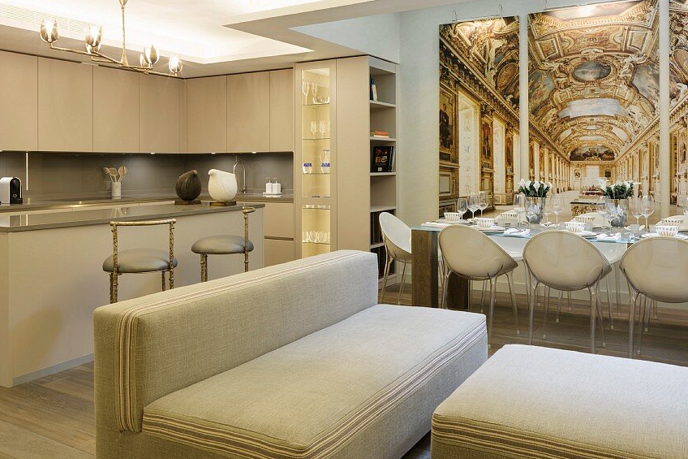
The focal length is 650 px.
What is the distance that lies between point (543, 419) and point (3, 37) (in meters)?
5.37

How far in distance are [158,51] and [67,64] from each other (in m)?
0.89

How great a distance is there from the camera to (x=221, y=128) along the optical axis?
7677mm

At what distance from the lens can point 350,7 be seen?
190 inches

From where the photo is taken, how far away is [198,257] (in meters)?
5.08

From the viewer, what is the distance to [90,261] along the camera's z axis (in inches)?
163

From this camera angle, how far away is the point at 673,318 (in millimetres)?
5311

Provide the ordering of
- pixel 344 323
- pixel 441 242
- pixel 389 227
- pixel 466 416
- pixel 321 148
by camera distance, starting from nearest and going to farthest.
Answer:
pixel 466 416 → pixel 344 323 → pixel 441 242 → pixel 389 227 → pixel 321 148

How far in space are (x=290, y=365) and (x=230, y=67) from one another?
5259 millimetres

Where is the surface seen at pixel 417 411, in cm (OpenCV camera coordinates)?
(30, 73, 261)

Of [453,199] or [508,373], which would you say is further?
[453,199]

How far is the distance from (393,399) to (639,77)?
4.52 metres

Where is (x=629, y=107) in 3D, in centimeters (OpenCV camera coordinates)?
(252, -108, 580)

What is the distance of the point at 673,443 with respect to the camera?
6.24 feet

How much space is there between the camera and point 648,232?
460 centimetres

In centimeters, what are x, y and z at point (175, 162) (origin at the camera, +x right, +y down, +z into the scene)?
(-217, -86, 845)

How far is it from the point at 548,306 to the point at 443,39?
2.88 metres

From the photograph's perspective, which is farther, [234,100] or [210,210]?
[234,100]

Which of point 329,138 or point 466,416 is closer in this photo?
point 466,416

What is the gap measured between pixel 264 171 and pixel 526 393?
6054 mm

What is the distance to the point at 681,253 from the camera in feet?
12.5

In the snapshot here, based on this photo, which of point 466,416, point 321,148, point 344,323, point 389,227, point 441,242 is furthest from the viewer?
point 321,148

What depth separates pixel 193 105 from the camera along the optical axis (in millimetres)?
7876
